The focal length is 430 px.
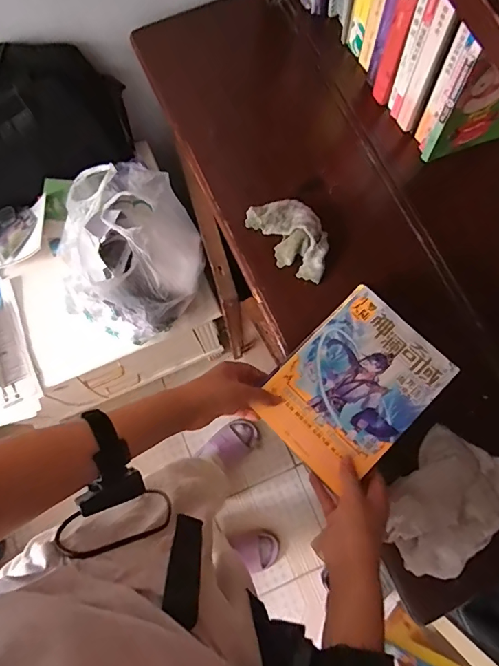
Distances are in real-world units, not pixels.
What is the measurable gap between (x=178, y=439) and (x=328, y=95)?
1062 mm

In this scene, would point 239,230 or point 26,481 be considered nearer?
point 26,481

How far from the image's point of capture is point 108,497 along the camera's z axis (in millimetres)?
458

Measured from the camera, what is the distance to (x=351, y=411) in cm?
56.1

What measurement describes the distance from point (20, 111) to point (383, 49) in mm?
597

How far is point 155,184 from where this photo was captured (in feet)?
2.56

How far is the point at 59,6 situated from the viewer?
2.488 feet

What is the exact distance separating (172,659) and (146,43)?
0.82 metres

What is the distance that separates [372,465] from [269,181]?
1.873 feet

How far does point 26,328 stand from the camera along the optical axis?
2.915 ft

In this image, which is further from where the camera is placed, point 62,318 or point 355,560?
point 62,318

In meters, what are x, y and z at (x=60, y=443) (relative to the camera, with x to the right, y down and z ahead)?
(-0.178, 0.104, 0.405)

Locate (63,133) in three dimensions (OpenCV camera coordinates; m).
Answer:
(-0.349, -0.375, 0.808)

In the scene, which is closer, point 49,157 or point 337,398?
point 337,398

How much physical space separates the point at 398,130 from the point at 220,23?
1.180 feet

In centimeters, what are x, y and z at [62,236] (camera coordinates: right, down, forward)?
(-35.7, -18.5, 82.3)

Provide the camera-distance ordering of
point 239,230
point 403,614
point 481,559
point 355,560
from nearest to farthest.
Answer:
point 355,560 < point 481,559 < point 239,230 < point 403,614

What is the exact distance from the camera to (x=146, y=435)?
483mm

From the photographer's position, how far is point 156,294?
2.401ft

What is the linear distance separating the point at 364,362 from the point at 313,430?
0.12 metres

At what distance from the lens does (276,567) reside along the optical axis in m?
1.28

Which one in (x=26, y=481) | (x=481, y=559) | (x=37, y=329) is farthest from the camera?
(x=37, y=329)

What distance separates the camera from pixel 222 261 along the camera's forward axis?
0.71m
